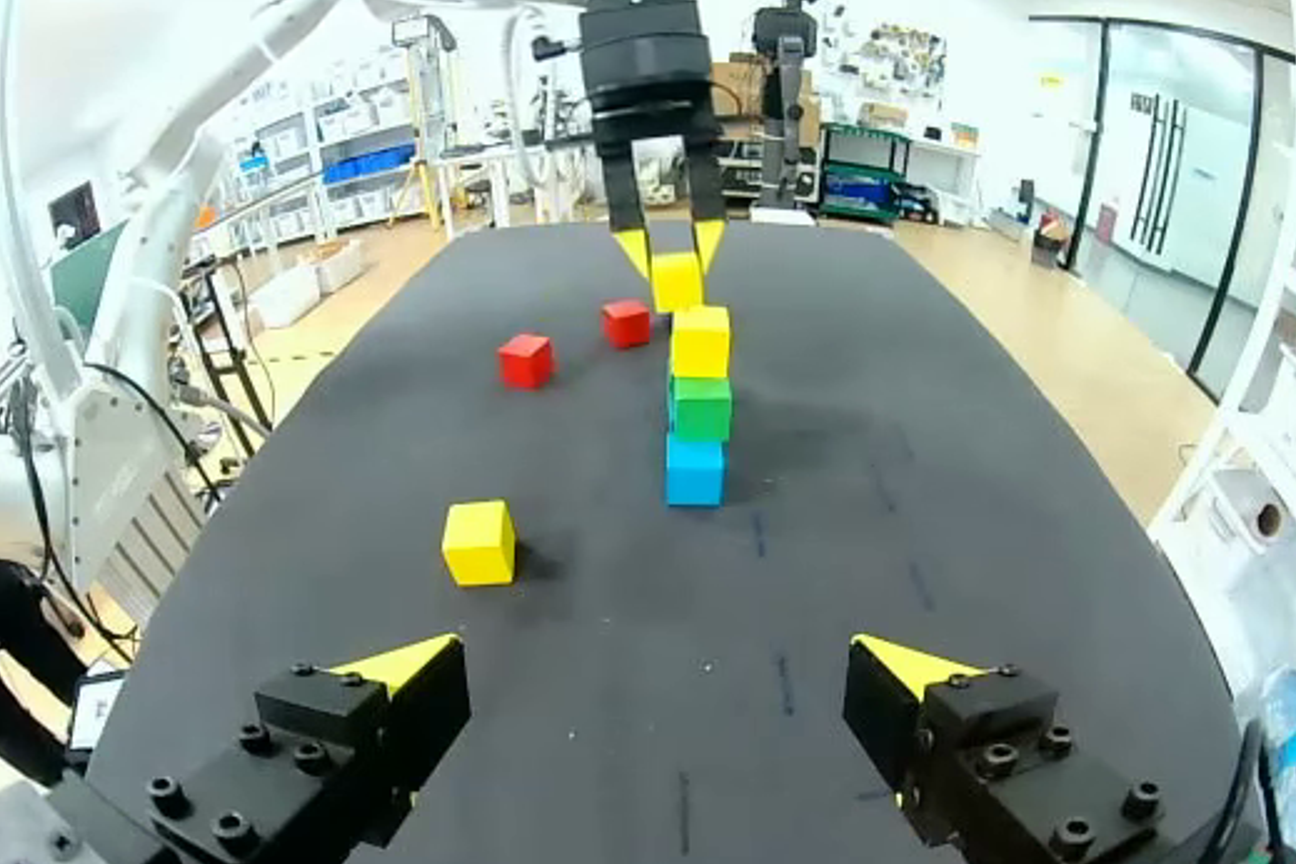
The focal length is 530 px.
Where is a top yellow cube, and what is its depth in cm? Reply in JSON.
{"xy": [700, 333], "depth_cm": 27.2}
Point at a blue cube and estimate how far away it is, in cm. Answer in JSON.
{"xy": [695, 465], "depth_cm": 28.1}
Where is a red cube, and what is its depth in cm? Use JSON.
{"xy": [528, 353], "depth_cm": 37.5}
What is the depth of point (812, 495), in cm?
30.5
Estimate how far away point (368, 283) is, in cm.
271.7
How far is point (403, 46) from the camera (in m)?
2.669
